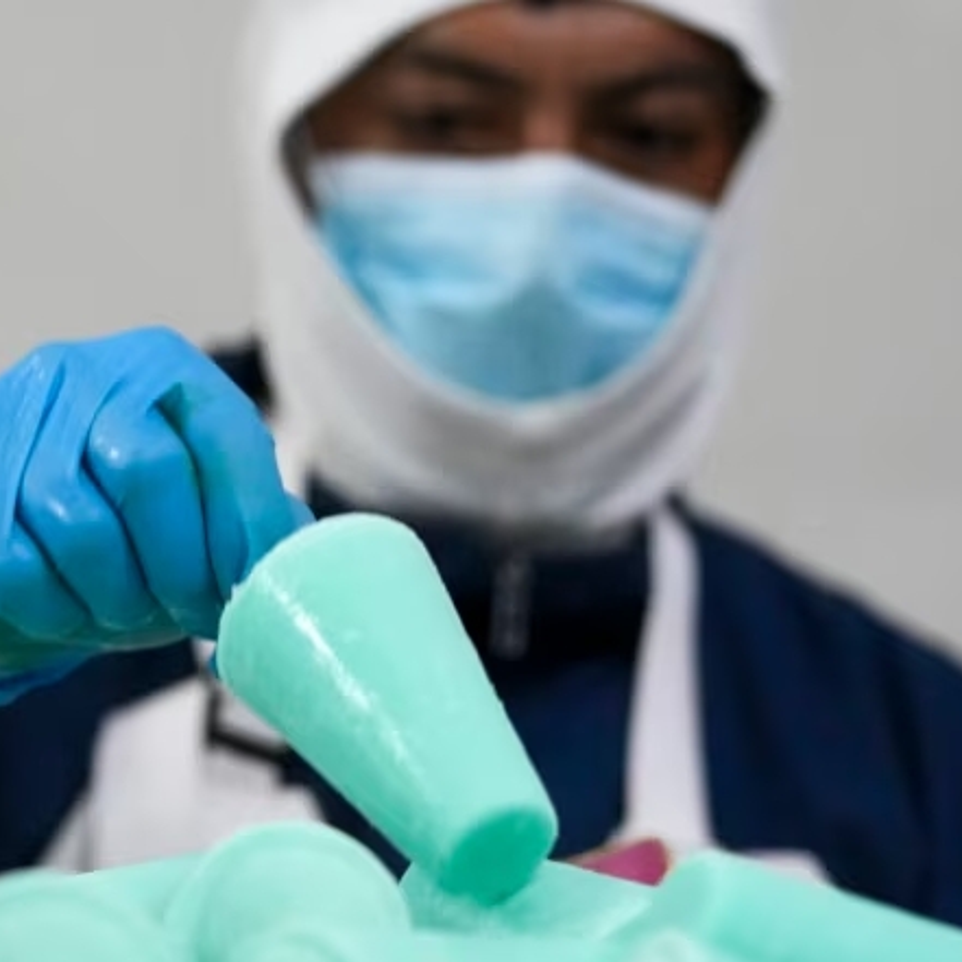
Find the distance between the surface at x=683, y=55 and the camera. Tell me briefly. Estimated at 1.48 m.
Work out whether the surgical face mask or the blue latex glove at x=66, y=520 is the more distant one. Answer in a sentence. The surgical face mask is the more distant one.
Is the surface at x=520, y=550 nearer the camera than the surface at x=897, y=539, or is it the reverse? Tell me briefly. Going with the surface at x=520, y=550.
